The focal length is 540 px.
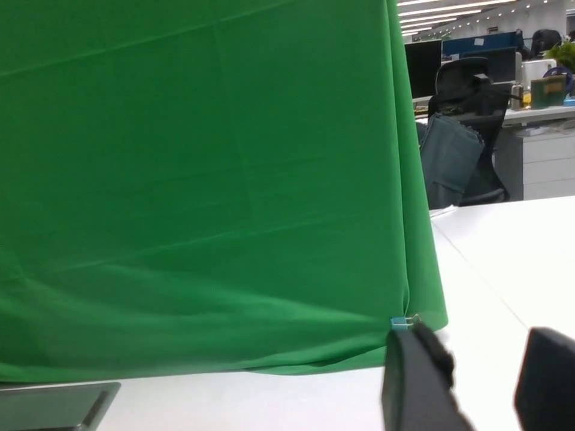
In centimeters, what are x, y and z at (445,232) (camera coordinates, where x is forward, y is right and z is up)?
(124.4, 35.8, -3.9)

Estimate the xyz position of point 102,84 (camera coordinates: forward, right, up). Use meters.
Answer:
(0.648, -0.221, 0.156)

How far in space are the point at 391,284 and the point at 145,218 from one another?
331mm

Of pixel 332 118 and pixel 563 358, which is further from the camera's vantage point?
pixel 332 118

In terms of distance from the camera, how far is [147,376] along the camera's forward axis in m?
0.753

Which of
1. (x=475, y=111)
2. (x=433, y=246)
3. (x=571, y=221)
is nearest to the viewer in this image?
(x=433, y=246)

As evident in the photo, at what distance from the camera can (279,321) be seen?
722mm

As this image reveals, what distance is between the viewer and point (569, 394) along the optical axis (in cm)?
9.1

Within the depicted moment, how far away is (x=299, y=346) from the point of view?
28.74 inches

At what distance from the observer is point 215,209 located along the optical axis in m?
0.692

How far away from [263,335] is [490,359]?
293 mm

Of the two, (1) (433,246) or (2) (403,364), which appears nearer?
(2) (403,364)

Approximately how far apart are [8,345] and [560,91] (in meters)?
3.499

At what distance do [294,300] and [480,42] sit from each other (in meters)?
3.300

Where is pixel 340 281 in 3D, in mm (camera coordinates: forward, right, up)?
(711, 69, -86)

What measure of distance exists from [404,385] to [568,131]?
406.0 centimetres

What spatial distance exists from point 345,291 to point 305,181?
0.516 ft

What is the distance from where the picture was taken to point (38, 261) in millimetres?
729

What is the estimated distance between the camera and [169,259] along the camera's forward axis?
0.718m

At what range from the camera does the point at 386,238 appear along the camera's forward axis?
0.691 m

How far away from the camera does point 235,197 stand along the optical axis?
0.684 meters

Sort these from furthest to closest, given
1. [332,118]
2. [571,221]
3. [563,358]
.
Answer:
[571,221] → [332,118] → [563,358]

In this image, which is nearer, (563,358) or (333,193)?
(563,358)
